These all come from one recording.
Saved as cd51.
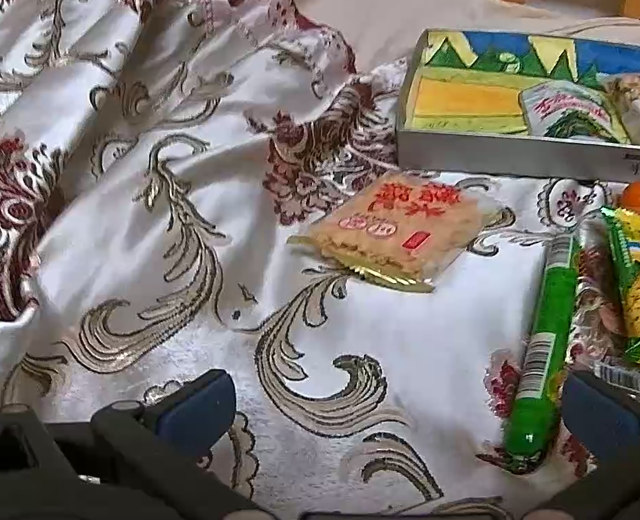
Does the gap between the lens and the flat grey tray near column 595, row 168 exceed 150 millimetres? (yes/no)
yes
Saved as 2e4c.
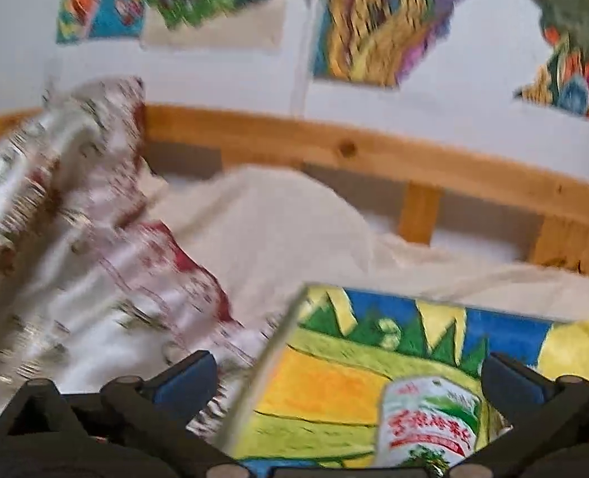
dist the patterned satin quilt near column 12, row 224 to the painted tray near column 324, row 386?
320 millimetres
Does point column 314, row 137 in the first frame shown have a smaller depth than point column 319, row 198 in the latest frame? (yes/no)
yes
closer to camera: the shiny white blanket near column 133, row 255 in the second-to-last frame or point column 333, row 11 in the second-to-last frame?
the shiny white blanket near column 133, row 255 in the second-to-last frame
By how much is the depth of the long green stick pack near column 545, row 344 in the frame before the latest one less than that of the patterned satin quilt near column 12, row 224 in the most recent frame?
100 millimetres
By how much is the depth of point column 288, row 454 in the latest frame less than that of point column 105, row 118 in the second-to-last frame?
99 millimetres
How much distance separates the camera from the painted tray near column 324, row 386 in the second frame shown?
353 millimetres
